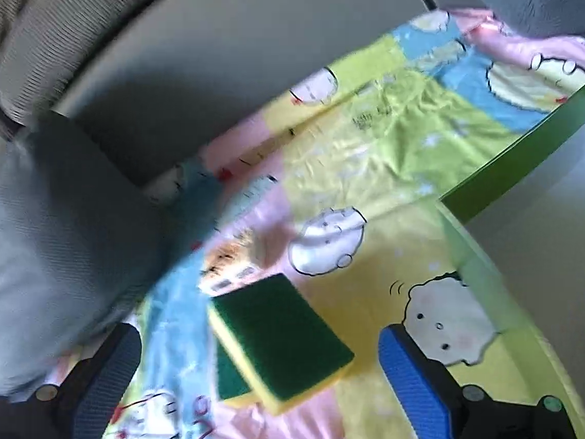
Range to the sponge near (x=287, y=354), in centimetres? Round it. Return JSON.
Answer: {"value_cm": 18}
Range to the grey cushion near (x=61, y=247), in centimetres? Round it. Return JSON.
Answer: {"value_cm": 36}
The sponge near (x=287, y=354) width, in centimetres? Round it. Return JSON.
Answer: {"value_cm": 6}
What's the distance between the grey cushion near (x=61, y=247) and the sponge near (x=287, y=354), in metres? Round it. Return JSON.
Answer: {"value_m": 0.34}
